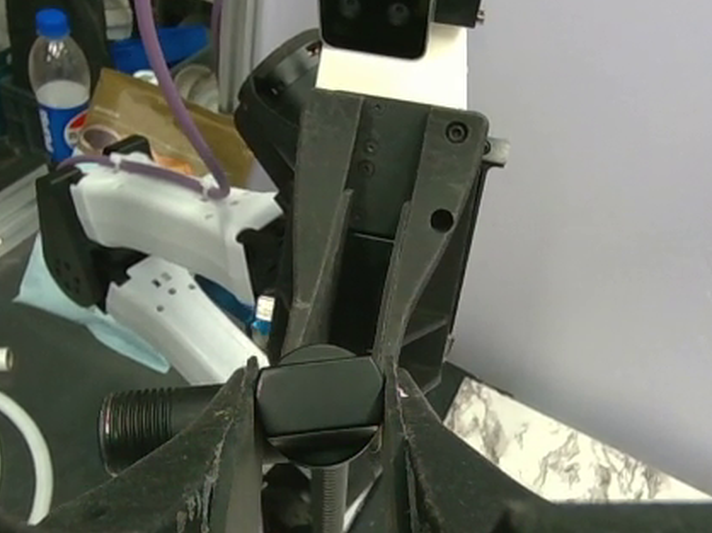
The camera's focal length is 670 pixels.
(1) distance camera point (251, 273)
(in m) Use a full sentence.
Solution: Looking through the camera, point (251, 273) is about 0.404 meters away.
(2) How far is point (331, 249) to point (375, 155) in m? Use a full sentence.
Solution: Between point (331, 249) and point (375, 155), the distance is 0.049 meters.
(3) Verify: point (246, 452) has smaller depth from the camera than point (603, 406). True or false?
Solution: True
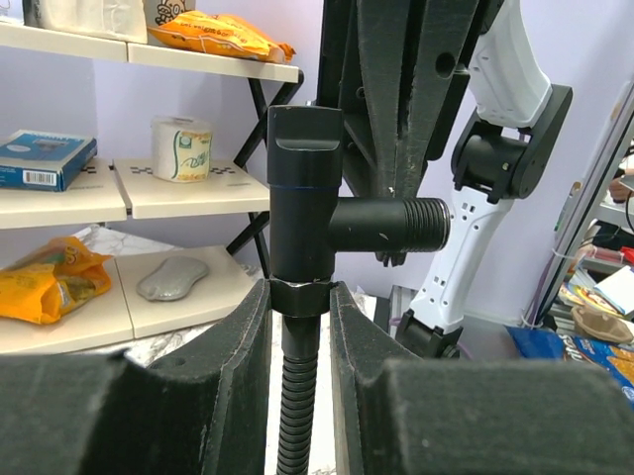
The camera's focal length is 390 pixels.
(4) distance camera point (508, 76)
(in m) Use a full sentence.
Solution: Looking through the camera, point (508, 76) is about 0.356 meters away.
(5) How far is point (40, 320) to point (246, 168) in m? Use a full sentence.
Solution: Between point (40, 320) and point (246, 168), the distance is 0.454 meters.
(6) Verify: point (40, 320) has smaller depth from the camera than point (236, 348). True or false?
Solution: False
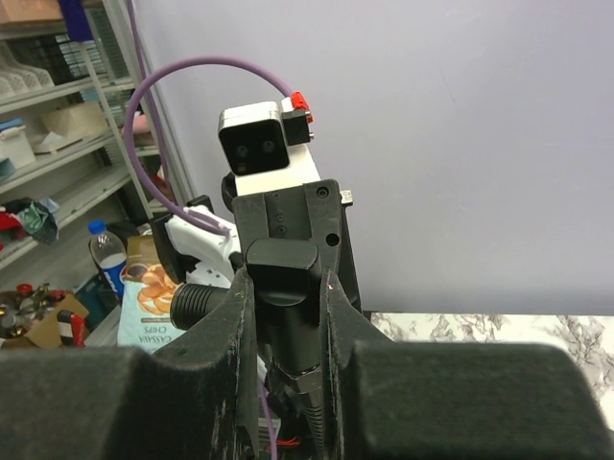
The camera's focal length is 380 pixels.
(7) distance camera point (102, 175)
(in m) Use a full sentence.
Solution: Looking through the camera, point (102, 175) is about 2.646 meters away.
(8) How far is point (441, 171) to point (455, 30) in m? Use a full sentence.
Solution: Between point (441, 171) and point (455, 30), the distance is 0.207 meters.
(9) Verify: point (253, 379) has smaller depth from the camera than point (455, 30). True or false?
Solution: True
